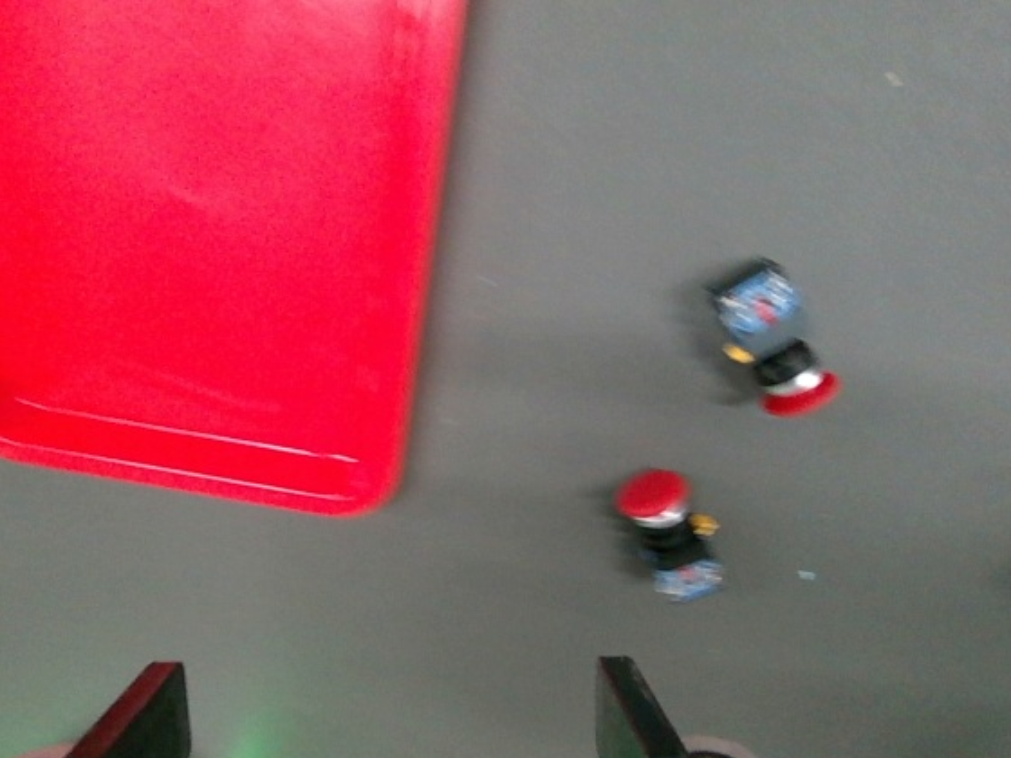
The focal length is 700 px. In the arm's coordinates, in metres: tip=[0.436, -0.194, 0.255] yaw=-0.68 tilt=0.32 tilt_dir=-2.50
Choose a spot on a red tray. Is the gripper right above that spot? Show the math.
Red tray: at (179, 235)
Going straight down, the gripper lands at: (456, 373)
Gap right in the picture ≈ -0.151 m
Gap up in the picture ≈ 0.079 m
Picture right, in the arm's axes = (cos(yaw), sin(yaw)) = (cos(-0.68), sin(-0.68)) = (0.778, -0.629)
Picture up, in the arm's axes = (-sin(yaw), cos(yaw)) = (0.629, 0.778)
Move = gap right * picture right + gap up * picture up = -0.151 * (0.778, -0.629) + 0.079 * (0.629, 0.778) = (-0.068, 0.156) m
Goal = tip + move = (0.436, -0.194) + (-0.068, 0.156) = (0.368, -0.038) m
Distance to move = sqrt((-0.068)^2 + 0.156^2) = 0.170 m
Lined up (within 0.02 m)? 0.170 >= 0.02, so no
